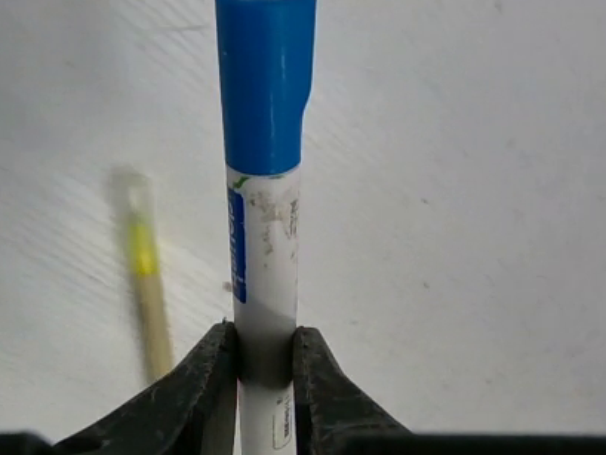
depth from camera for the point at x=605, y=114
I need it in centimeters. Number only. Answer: 30.6
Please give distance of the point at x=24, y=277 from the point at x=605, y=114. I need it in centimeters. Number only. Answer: 28.7
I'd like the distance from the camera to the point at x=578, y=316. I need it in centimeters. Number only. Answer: 36.3
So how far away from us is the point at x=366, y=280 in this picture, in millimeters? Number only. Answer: 286
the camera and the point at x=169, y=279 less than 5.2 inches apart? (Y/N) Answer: N
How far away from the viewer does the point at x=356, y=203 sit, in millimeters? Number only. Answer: 267
